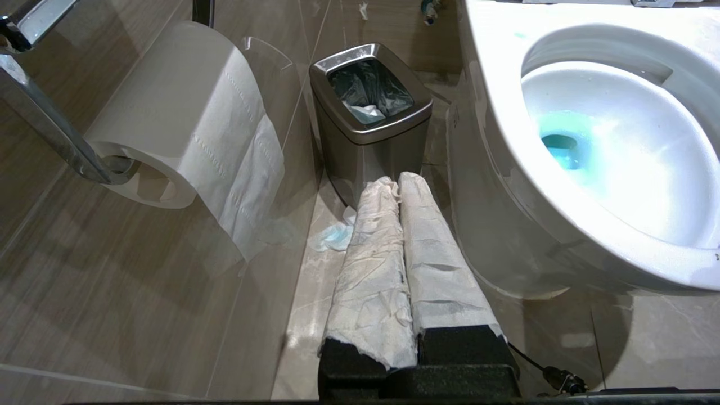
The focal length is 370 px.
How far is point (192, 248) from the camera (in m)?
0.38
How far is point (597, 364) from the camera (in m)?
0.69
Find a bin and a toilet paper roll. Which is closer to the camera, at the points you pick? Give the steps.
Bin: pixel (373, 149), depth ≈ 66.2 cm
Toilet paper roll: pixel (183, 121), depth ≈ 20.5 cm
Depths: 20.5 < 66.2
Answer: toilet paper roll
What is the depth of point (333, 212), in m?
0.90
